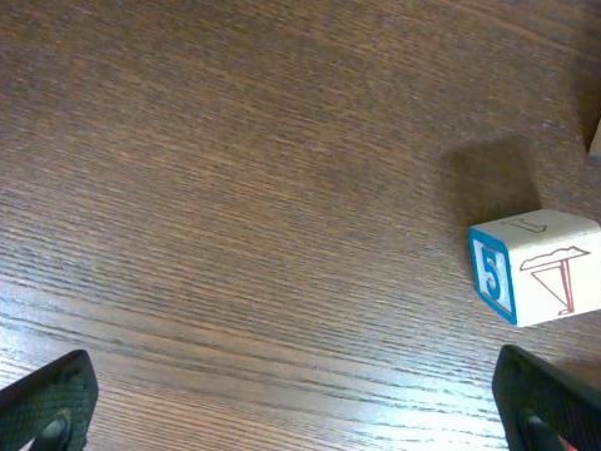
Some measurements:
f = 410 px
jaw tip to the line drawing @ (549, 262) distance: 4 in
